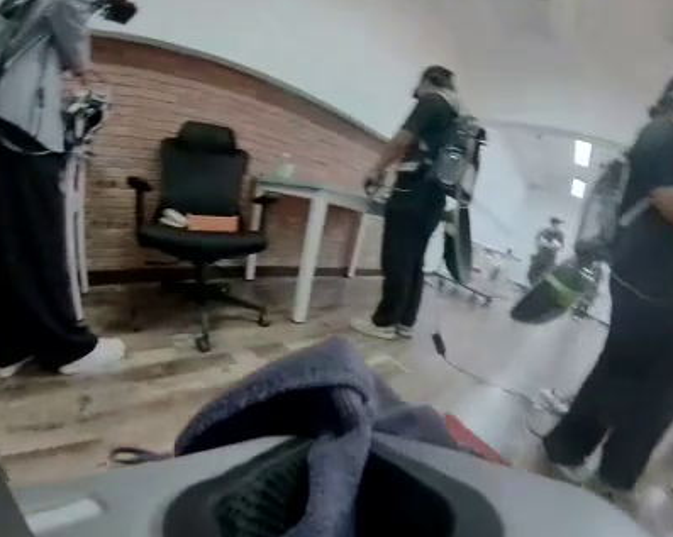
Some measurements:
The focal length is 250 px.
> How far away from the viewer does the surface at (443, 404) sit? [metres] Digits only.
0.98
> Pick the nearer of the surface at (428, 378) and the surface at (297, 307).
surface at (428, 378)
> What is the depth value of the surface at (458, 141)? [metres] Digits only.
1.14
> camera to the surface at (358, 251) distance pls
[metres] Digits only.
2.71
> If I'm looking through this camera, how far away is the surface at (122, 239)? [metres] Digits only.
1.33
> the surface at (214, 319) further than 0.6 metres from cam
Yep.
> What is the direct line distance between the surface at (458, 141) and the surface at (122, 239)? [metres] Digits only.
1.95
